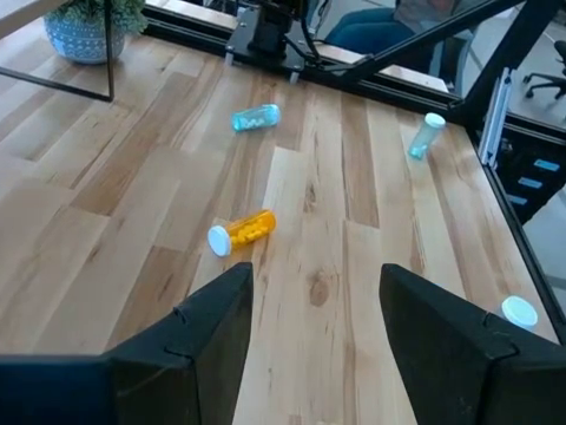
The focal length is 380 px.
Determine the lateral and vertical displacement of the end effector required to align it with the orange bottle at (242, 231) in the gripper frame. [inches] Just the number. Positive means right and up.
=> -2.1, -3.1
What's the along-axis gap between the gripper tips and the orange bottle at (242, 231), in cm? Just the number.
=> 22.9
